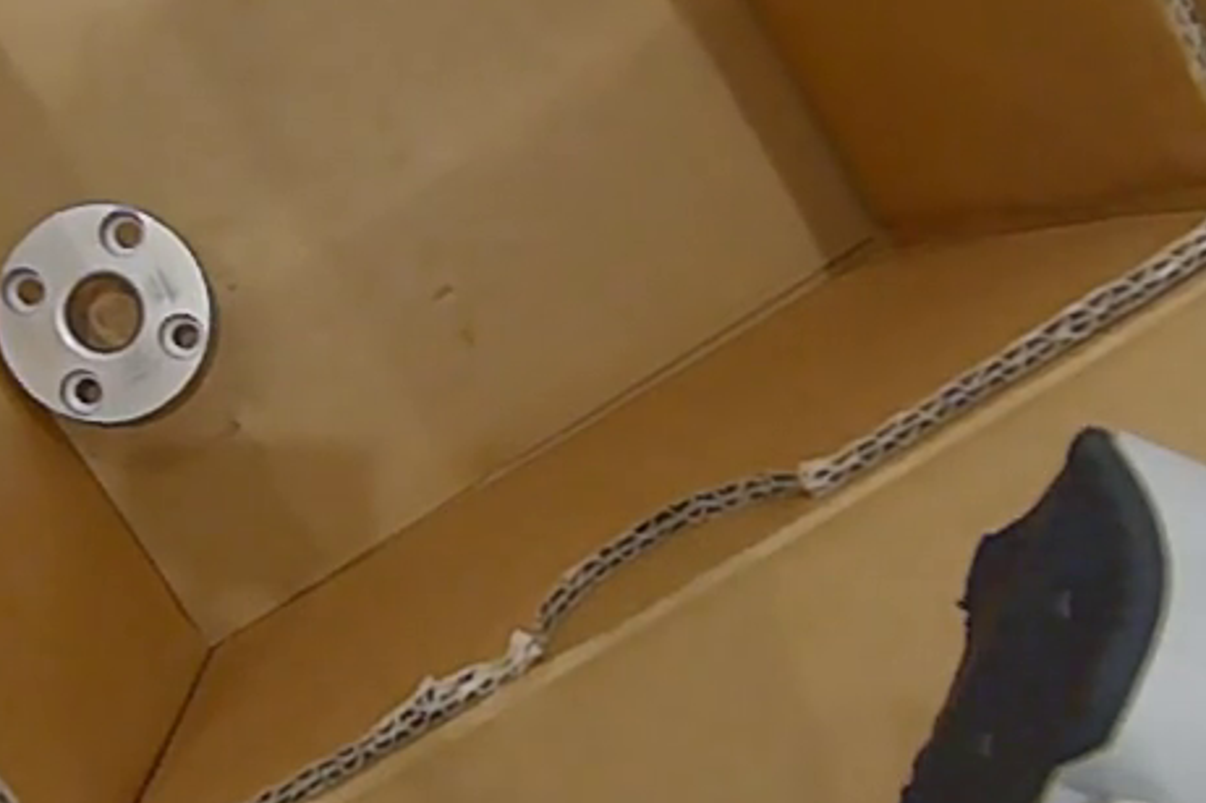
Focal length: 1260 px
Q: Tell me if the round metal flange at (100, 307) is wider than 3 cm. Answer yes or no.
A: Yes
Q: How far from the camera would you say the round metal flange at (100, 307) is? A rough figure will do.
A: Close to 33 cm.
